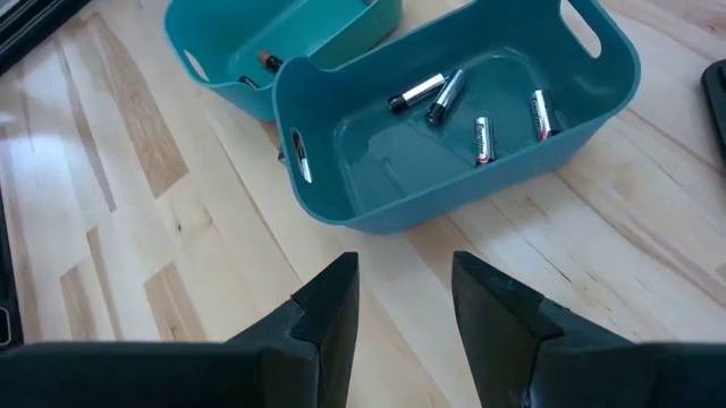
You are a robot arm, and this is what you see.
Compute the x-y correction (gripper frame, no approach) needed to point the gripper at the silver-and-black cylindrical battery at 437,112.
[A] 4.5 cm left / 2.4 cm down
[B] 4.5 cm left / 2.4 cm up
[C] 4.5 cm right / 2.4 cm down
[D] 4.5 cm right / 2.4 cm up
D
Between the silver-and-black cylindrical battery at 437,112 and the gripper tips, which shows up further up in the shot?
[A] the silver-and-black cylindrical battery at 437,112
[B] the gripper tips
A
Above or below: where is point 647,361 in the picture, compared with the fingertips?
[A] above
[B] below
B
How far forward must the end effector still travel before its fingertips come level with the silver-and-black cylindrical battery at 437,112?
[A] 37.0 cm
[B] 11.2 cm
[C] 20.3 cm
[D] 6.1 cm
C
